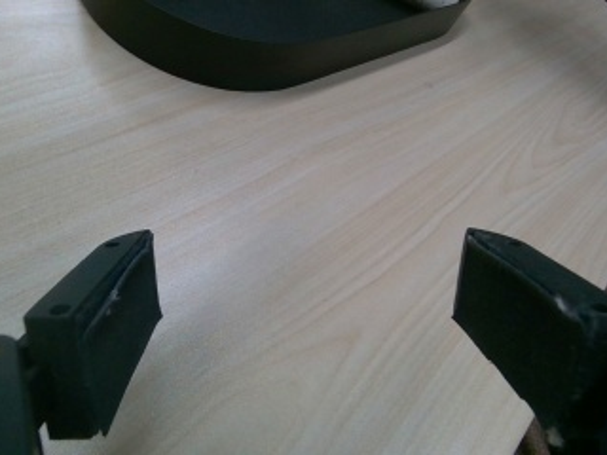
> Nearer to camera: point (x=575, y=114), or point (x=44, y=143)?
point (x=44, y=143)
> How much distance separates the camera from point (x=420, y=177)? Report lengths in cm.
22.1
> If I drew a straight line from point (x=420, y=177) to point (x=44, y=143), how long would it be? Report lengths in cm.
17.5
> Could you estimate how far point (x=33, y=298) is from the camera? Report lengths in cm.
12.1
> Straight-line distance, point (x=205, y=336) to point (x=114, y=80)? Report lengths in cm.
12.0
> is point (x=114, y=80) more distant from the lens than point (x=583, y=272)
no
